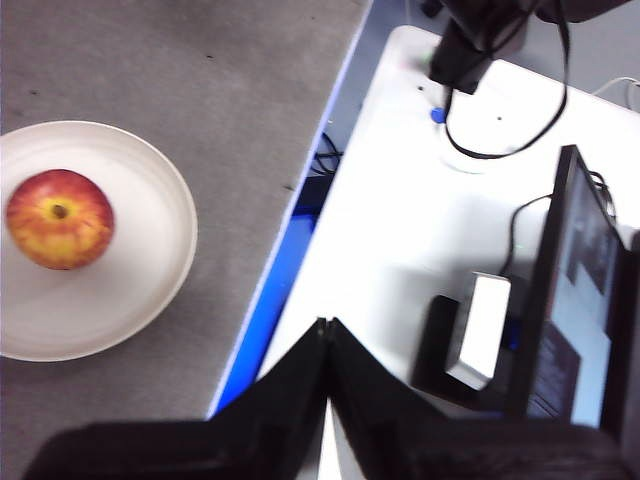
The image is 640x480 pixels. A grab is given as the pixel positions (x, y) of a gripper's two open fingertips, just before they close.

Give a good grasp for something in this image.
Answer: [[539, 116], [560, 129]]

